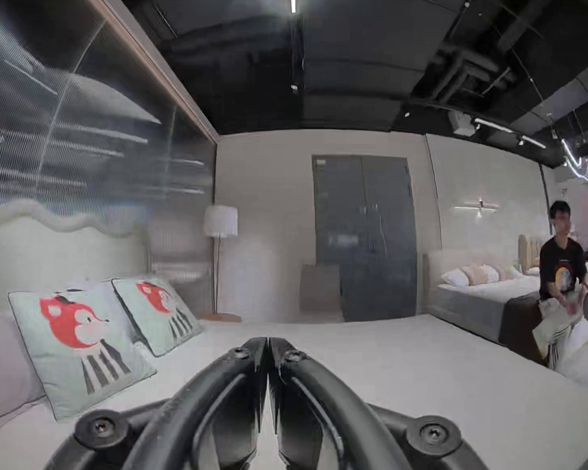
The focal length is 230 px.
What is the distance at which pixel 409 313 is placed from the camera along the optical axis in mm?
2856

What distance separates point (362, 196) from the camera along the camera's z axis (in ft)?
9.879

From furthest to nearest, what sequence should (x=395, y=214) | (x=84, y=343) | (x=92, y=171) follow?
(x=395, y=214) > (x=92, y=171) > (x=84, y=343)

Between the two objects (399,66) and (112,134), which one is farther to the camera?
(399,66)

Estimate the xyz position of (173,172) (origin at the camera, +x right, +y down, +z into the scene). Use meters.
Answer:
(-1.143, -0.612, 1.921)

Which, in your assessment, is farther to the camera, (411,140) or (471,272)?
(411,140)

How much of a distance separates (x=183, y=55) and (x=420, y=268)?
437.1cm

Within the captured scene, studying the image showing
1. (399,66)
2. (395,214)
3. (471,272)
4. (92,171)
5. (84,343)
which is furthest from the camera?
(395,214)

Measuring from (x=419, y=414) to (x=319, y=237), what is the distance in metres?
2.593

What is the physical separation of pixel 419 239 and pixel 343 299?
1386mm

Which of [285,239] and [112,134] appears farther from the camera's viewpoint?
[285,239]

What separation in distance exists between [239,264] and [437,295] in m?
2.647

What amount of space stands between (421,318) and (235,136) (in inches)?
127.45

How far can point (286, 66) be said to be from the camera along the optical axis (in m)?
2.781

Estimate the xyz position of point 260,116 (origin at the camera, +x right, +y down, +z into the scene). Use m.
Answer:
(-0.486, -1.833, 3.176)

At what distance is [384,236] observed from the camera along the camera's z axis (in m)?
2.954

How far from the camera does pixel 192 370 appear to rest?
670mm

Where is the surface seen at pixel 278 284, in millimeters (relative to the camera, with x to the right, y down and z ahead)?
(-195, 648, 2895)

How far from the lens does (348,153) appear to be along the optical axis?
307.3 centimetres

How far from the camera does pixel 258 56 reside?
2.547 metres

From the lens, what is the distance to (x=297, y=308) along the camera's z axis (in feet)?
9.400

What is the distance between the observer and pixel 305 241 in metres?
2.957

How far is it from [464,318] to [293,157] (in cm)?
293.2
